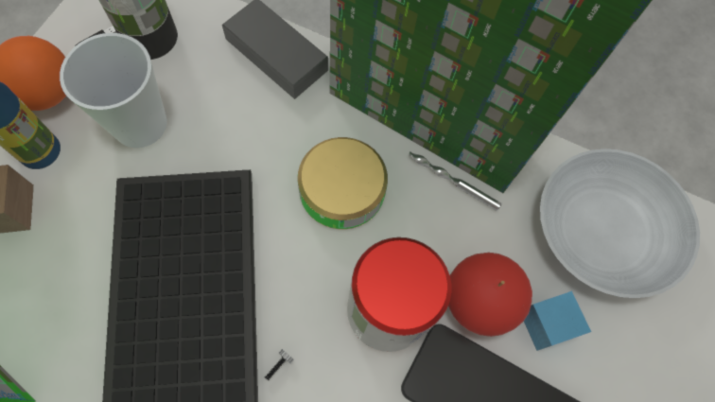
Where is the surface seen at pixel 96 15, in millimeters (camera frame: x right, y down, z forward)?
(-291, -207, 617)

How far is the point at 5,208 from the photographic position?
1.579ft

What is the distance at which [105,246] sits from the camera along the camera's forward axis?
520 mm

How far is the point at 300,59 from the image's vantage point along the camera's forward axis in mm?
576

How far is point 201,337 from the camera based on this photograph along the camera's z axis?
1.575ft

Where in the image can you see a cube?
(555, 321)

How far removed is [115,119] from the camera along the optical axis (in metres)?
0.490

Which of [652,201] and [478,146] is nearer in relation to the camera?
[478,146]

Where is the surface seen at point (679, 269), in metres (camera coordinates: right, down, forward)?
(0.288, 0.061, 0.512)

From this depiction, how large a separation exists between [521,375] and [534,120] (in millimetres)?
219

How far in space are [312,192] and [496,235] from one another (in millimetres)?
182

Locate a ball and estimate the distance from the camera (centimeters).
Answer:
(29,70), 51.2 centimeters

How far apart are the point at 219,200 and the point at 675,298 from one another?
1.429 ft

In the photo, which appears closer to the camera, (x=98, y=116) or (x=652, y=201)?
(x=98, y=116)

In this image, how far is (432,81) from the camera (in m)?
0.475

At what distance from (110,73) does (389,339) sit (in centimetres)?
36.4

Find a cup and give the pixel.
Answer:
(113, 81)

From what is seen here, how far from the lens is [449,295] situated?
0.410 m

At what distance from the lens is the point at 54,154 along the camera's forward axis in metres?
0.545

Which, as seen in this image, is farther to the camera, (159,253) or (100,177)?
(100,177)
